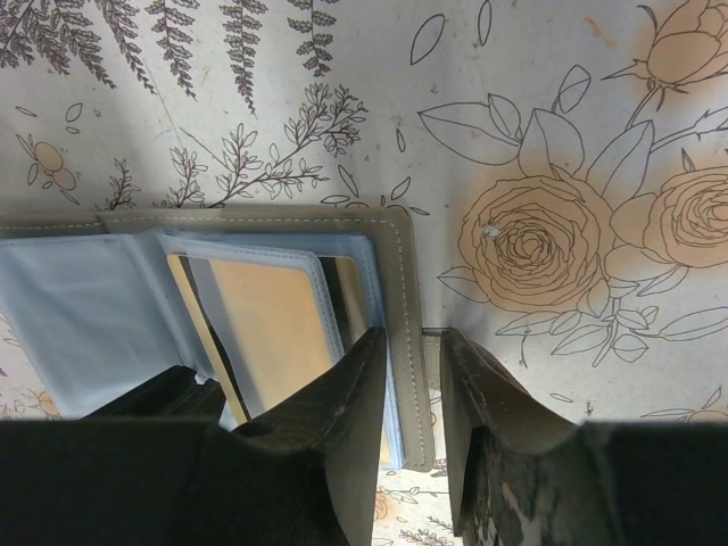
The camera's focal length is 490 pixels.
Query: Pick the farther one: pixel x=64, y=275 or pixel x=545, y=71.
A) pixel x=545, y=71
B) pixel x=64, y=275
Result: B
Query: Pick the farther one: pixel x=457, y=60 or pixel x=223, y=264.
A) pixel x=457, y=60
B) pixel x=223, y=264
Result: B
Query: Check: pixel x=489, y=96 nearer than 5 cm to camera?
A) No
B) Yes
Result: A
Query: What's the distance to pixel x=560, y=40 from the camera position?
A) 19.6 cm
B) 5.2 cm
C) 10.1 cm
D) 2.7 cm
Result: C
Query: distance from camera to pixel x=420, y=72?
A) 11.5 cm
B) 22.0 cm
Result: A
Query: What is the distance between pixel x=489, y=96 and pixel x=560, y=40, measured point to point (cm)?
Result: 1.9 cm
